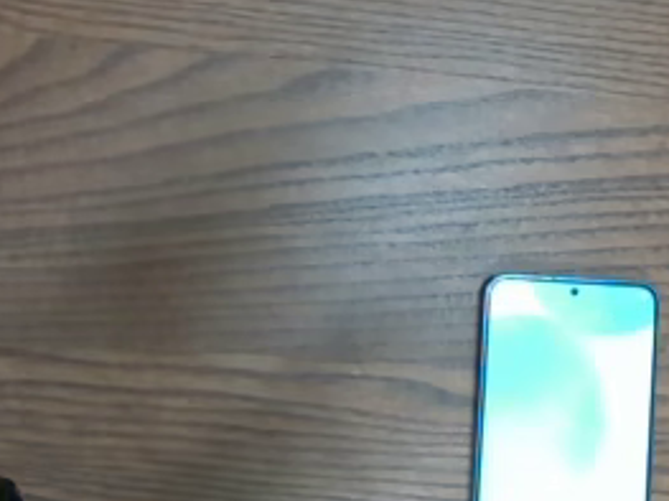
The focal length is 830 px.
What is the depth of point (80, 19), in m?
0.323
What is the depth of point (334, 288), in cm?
33.7
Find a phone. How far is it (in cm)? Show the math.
Position in the image: (571, 326)
Edge pixels: (473, 466), (648, 474)
Size in the image = √((648 − 473)² + (474 − 466)²) = 175 px
Physical size ≈ 7.5 cm
Distance from the camera = focal length × physical size / size in the image = 830 × 7.5 / 175 = 35.6 cm
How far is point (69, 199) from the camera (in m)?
0.321
